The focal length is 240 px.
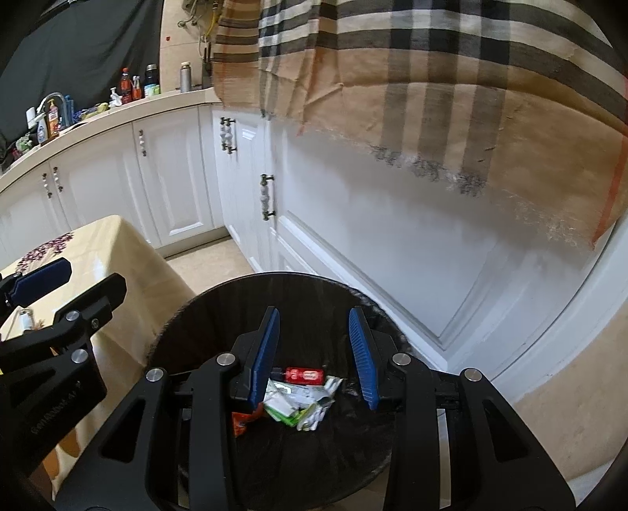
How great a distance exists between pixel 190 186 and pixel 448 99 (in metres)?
1.101

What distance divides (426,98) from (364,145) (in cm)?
8.0

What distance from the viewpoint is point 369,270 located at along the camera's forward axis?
35.7 centimetres

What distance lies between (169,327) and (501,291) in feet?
1.181

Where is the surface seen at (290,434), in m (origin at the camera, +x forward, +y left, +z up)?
(0.237, 0.031, -0.223)

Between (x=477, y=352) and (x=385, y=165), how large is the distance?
25.5 cm

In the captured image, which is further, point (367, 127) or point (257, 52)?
point (257, 52)

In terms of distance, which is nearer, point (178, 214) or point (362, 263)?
point (362, 263)

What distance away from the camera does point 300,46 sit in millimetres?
215

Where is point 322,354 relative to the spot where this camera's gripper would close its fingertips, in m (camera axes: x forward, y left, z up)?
(0.179, -0.008, -0.100)

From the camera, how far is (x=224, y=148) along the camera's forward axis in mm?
716

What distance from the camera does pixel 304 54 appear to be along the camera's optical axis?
212 millimetres

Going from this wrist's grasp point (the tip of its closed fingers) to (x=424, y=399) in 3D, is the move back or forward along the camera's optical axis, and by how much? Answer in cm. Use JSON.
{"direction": "back", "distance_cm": 7.2}

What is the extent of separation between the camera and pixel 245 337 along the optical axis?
0.304 feet

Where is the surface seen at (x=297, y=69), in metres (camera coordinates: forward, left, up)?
(0.234, 0.022, 0.226)

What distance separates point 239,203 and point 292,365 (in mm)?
661

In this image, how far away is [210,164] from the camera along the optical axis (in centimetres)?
97.3

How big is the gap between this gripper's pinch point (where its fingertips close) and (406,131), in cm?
16.5

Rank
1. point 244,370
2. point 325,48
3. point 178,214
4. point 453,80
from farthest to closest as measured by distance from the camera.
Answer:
point 178,214 > point 325,48 > point 453,80 > point 244,370

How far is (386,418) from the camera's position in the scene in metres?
0.211

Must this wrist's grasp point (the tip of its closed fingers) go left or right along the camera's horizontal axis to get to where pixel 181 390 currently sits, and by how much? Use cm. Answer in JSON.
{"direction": "left", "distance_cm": 4.7}

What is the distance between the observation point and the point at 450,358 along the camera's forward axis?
268mm

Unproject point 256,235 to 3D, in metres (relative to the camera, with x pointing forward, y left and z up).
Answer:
(0.761, 0.190, 0.059)

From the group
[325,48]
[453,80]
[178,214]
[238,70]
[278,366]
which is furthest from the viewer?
[178,214]

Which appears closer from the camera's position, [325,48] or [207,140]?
[325,48]

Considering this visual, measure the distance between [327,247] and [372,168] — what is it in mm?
187

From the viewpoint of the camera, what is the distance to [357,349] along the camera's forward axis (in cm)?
9.8
